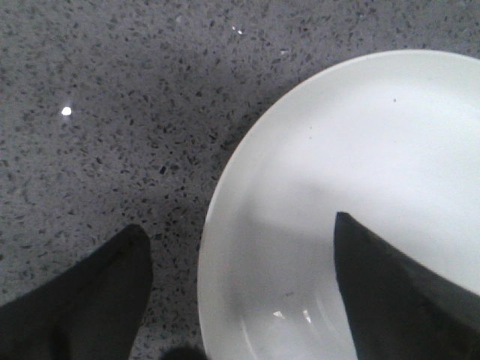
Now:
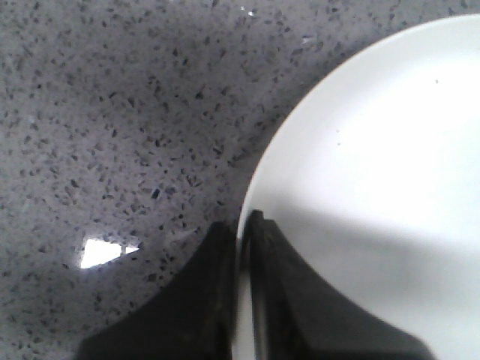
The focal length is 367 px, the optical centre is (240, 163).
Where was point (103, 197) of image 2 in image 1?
[121, 172]
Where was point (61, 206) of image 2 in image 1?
[88, 178]
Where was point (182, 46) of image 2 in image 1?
[186, 56]
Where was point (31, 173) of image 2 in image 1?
[65, 152]
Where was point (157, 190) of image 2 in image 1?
[164, 167]
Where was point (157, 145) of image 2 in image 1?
[165, 132]
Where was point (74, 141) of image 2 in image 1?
[100, 127]
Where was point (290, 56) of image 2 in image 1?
[270, 64]
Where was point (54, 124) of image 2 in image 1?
[85, 114]
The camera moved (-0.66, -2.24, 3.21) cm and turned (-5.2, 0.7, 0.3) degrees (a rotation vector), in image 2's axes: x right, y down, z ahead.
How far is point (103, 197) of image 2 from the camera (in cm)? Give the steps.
In image 1: (121, 172)
Lens distortion: small
Corrected for the turn = (121, 172) rotated by (5.2, -0.7, -0.3) degrees = (116, 139)
Shift in y = 139 - 197 = -58 px
Pixels from centre = 139 - 163 = -24 px
Depth = (focal length * move down - pixels from centre * move ahead) / shift = (367 * (-2.24) - (-24) * 3.21) / (-58) = (-822.08 - (-77.04)) / (-58) = -745.04 / (-58) = 12.8 cm
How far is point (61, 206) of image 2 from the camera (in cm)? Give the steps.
In image 1: (88, 178)
Lens distortion: small
Corrected for the turn = (88, 178) rotated by (5.2, -0.7, -0.3) degrees = (83, 145)
Shift in y = 145 - 206 = -61 px
Pixels from centre = 145 - 163 = -18 px
Depth = (focal length * move down - pixels from centre * move ahead) / shift = (367 * (-2.24) - (-18) * 3.21) / (-61) = (-822.08 - (-57.78)) / (-61) = -764.3 / (-61) = 12.5 cm
